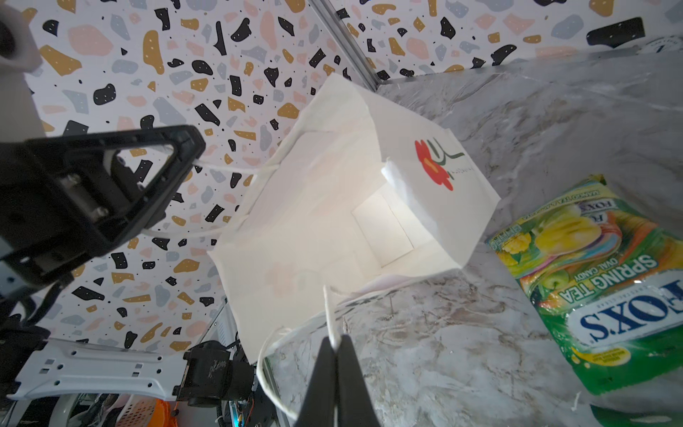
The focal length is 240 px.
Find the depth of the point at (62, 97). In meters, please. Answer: around 0.473 m
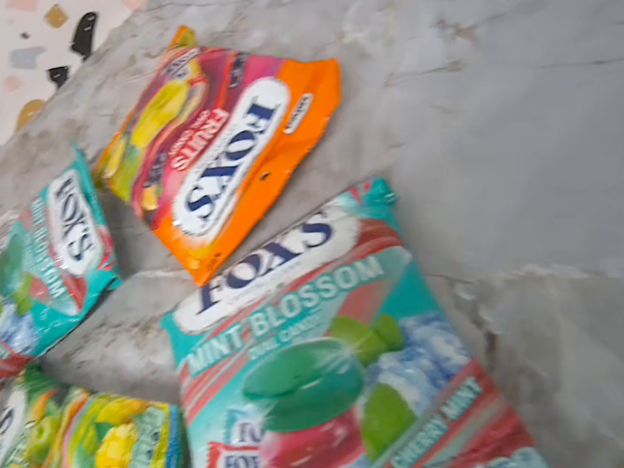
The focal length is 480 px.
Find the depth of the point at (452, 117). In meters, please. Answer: around 0.263 m
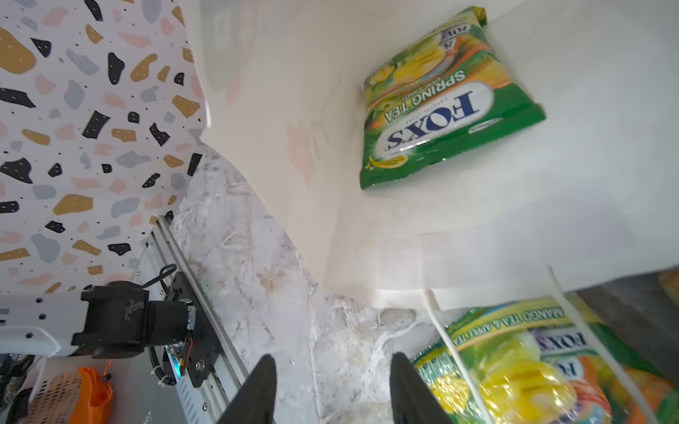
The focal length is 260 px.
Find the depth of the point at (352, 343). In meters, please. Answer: around 0.263 m
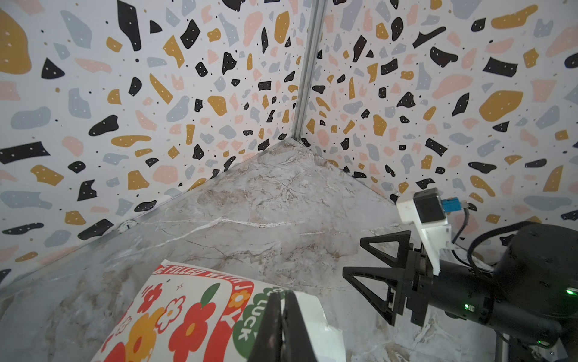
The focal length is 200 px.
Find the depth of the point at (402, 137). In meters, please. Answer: around 0.598 m
